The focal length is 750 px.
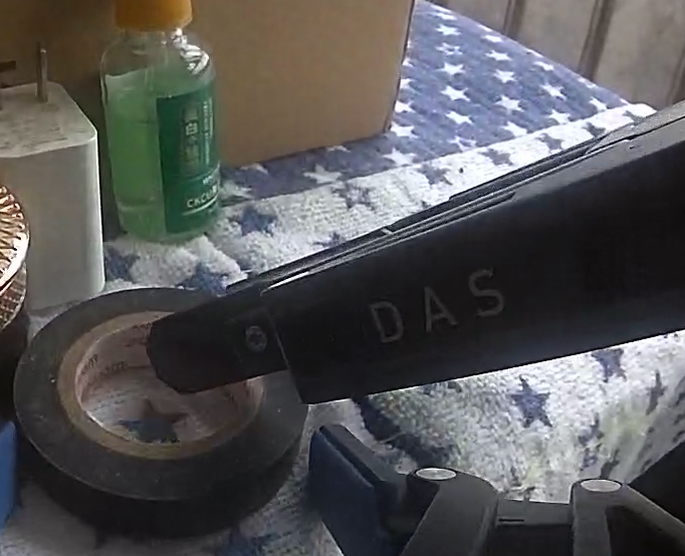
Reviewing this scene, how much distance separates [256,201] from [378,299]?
0.461ft

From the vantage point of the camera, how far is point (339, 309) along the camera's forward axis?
0.113 metres

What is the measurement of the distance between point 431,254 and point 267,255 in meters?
0.120

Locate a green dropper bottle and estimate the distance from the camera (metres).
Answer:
(164, 102), 0.189 metres

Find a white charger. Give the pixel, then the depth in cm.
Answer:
(42, 183), 16.5 cm

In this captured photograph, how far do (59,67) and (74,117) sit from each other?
0.028 m

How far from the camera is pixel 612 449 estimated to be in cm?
19.8

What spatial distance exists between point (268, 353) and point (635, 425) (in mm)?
132

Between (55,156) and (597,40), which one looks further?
(597,40)

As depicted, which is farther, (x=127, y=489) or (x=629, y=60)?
(x=629, y=60)

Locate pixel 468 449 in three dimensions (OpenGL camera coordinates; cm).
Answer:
(3.1, -3.9, -17.3)

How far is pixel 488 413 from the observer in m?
0.182

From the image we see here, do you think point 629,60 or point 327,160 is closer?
point 327,160

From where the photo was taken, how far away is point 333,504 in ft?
0.430

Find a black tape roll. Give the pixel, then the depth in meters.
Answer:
[164,484], 0.137 meters

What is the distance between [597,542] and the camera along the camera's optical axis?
0.281 feet

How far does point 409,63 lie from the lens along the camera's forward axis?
0.372 meters

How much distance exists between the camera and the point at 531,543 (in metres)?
0.095

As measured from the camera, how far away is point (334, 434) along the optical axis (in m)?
0.139

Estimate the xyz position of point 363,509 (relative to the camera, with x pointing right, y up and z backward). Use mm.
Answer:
(4, -37, -117)
